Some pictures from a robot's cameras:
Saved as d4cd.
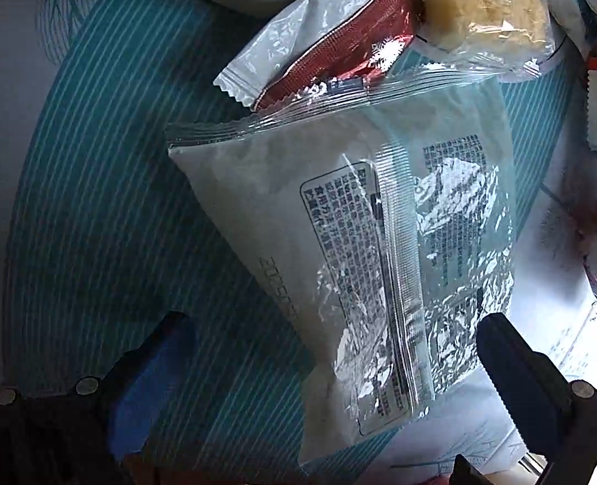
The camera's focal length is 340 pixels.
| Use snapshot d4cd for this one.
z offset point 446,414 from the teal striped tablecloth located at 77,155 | 8 centimetres. |
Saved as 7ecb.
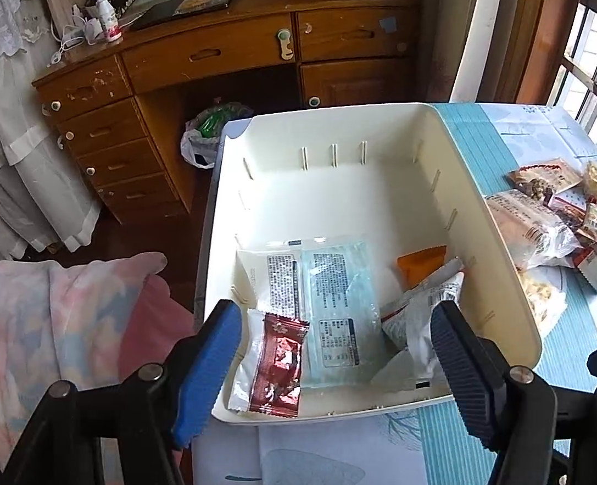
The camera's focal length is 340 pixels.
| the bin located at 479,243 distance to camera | 28 centimetres. |
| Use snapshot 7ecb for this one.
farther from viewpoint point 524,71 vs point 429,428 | Point 524,71. |
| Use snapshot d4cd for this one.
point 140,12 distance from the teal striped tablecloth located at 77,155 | 6 centimetres. |
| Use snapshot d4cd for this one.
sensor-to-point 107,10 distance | 9 centimetres. |
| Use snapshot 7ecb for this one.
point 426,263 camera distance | 32 centimetres. |
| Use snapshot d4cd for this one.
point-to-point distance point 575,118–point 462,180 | 13 centimetres. |
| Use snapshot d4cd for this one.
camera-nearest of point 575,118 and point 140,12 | Point 140,12. |
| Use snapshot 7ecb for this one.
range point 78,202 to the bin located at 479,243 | 133 centimetres. |
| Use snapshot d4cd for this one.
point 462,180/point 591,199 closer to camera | Point 462,180. |
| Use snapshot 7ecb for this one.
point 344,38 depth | 77 centimetres. |
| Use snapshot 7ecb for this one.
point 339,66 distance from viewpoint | 84 centimetres. |
